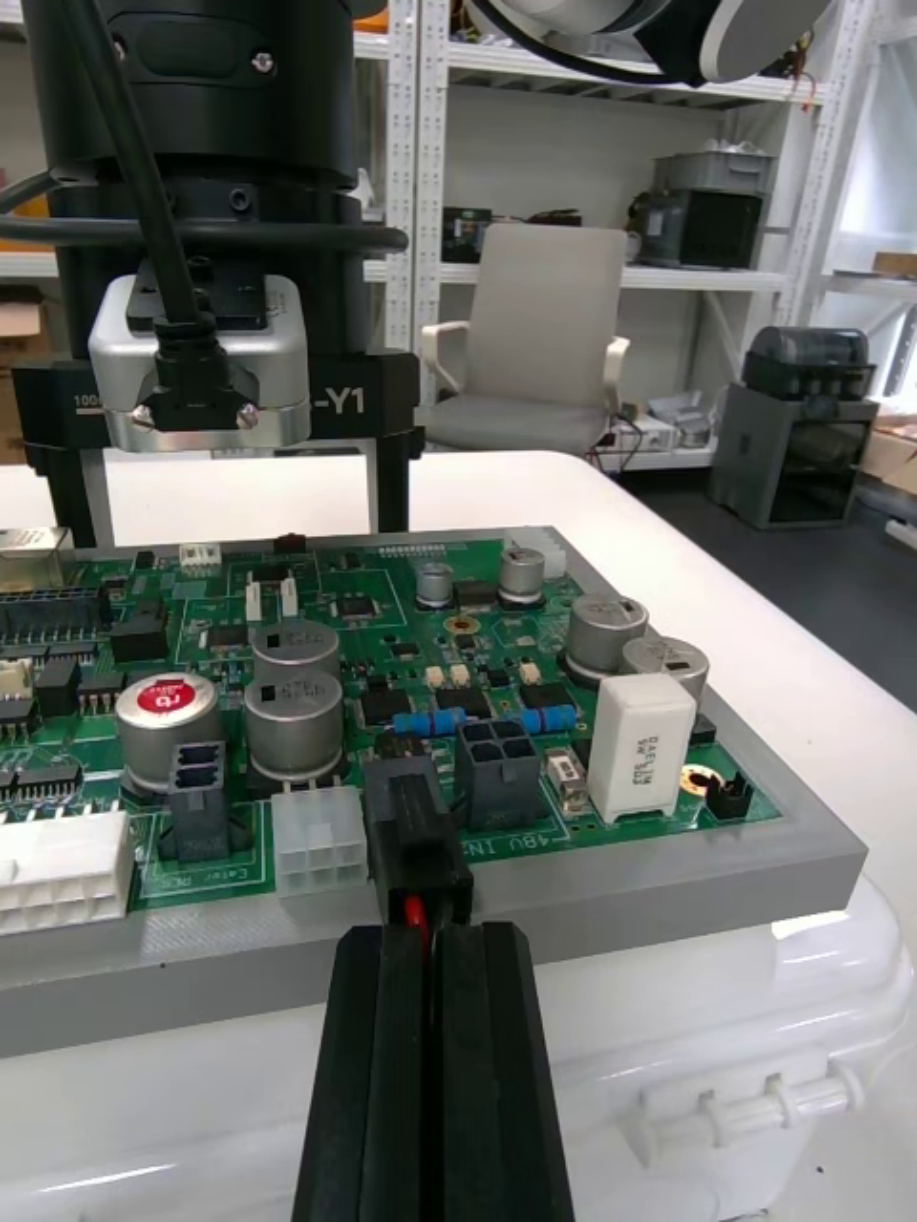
relative to the camera, is the white block at (640, 739) farther or closer than the green circuit board at (390, 579)?
closer
Seen from the wrist camera, is moving the green circuit board at (390, 579) toward the white block at (640, 739) a move to the right or to the left?
right
Is the white block at (640, 739) narrow enough to go between the gripper's fingers at their full opening of 0.03 m? Return a boolean.
true
